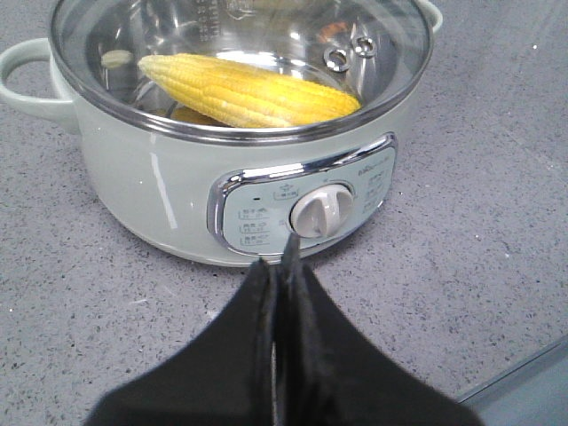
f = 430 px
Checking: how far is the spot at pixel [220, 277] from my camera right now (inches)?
Estimated at 12.2 inches.
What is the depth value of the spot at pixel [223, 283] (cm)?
Looks like 30.6 centimetres.
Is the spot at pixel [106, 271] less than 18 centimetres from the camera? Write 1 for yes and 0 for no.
0
